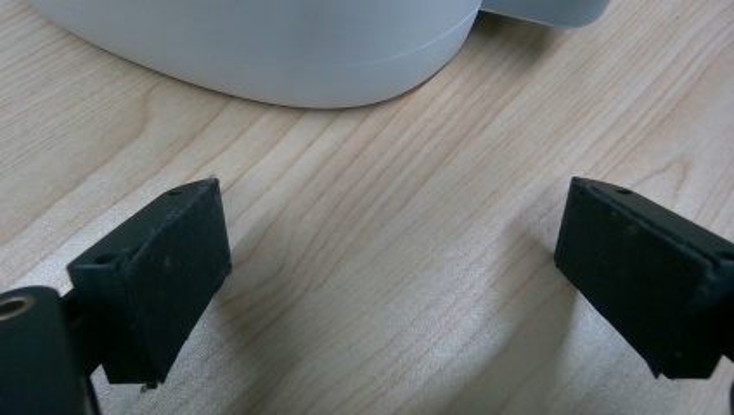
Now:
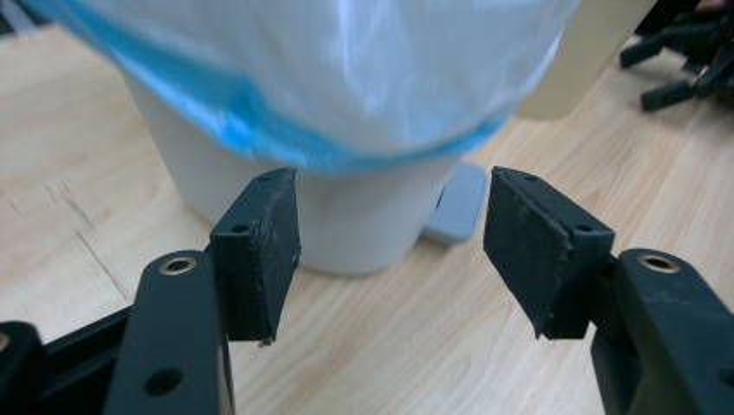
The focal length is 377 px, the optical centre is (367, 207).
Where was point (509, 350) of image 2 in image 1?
hidden
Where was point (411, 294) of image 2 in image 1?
[462, 144]
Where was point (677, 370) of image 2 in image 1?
on the gripper
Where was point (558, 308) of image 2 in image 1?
on the gripper
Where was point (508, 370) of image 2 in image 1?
hidden
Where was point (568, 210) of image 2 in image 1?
on the gripper
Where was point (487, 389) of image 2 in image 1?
hidden
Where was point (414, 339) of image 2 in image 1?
[469, 236]
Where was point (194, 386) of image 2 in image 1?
on the gripper
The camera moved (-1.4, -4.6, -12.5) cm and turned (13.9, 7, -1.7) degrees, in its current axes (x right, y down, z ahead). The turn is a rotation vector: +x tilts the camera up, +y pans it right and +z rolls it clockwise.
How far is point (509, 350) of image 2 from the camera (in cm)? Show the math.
Match in image 1: hidden, so can't triangulate
Estimated depth ≈ 22.7 cm
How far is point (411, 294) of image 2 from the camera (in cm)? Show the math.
Match in image 1: (462, 144)
Lens distortion: small
With the camera's turn undone = (462, 144) rotated by (-13.9, -7, 1.7) degrees = (414, 239)
Parallax in y = 239 - 294 = -55 px
Pixels from centre = 239 - 207 = 32 px
Depth = (focal length × move down - pixels from centre × move ahead) / parallax = (377 × (-4.6) - 32 × (-12.5)) / (-55) = (-1734.2 - (-400)) / (-55) = -1334.2 / (-55) = 24.3 cm
